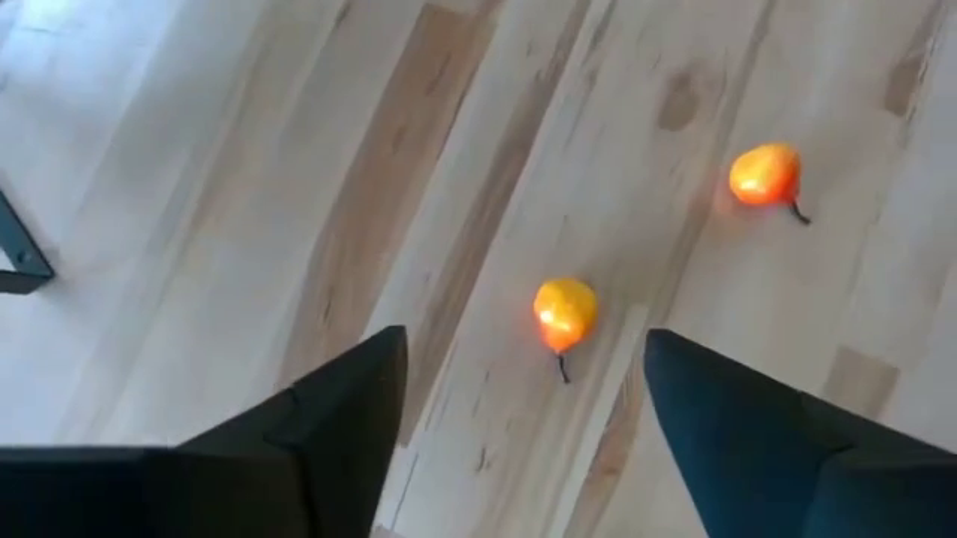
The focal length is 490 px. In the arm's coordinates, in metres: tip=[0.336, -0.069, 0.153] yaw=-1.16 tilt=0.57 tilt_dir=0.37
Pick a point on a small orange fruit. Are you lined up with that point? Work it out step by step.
Small orange fruit: pixel (564, 311)
Spot straight below the gripper: (495, 370)
Gap right in the picture ~ 0.031 m
Gap up in the picture ~ 0.026 m
Picture right, in the arm's axes = (cos(yaw), sin(yaw)) = (cos(-1.16), sin(-1.16)) = (0.399, -0.917)
Picture up, in the arm's axes = (-sin(yaw), cos(yaw)) = (0.917, 0.399)
Move = gap right * picture right + gap up * picture up = 0.031 * (0.399, -0.917) + 0.026 * (0.917, 0.399) = (0.036, -0.018) m
New position = tip + move = (0.336, -0.069) + (0.036, -0.018) = (0.372, -0.087) m
Length of the move = sqrt(0.036**2 + (-0.018)**2) = 0.040 m
Lined up (within 0.02 m)? 0.040 >= 0.02, so no
